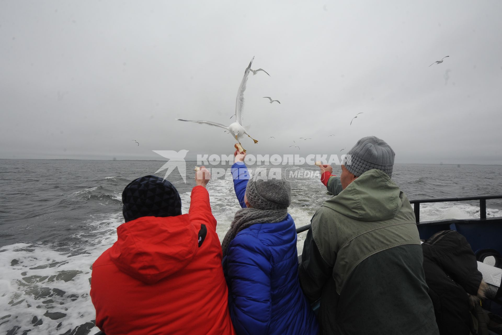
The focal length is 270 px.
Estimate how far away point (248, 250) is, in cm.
115.3
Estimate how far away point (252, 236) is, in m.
1.17
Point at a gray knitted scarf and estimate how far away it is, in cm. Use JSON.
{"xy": [250, 220], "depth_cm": 124.4}
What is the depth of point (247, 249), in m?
1.16
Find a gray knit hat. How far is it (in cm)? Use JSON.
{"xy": [370, 156], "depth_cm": 130.7}
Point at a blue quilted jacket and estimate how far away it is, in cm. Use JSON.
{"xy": [265, 276], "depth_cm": 113.7}
